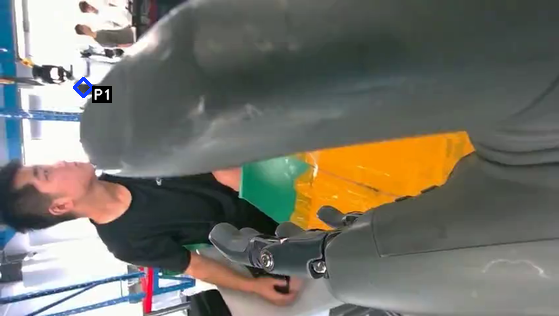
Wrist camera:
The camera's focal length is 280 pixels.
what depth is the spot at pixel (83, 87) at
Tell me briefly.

About 5 ft.

